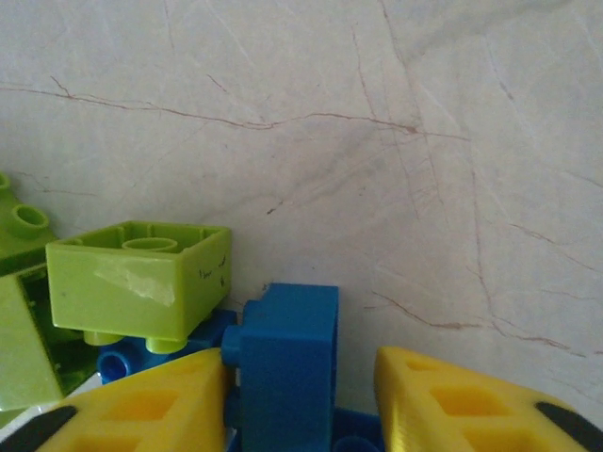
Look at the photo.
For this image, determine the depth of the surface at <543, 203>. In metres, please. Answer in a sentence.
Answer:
The distance from the camera to the surface at <543, 203> comes out to 0.091 m.
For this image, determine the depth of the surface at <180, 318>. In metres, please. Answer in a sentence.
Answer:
The distance from the camera to the surface at <180, 318> comes out to 0.078 m.
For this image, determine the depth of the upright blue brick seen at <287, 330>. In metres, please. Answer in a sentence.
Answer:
The distance from the camera to the upright blue brick seen at <287, 330> comes out to 0.076 m.
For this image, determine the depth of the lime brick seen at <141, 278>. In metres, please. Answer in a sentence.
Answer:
The distance from the camera to the lime brick seen at <141, 278> comes out to 0.077 m.
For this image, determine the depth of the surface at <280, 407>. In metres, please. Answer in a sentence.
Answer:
The distance from the camera to the surface at <280, 407> comes out to 0.077 m.
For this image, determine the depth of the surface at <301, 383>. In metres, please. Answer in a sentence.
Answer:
The distance from the camera to the surface at <301, 383> comes out to 0.075 m.
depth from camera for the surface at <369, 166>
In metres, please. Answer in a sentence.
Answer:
From the look of it, the surface at <369, 166> is 0.096 m from the camera.
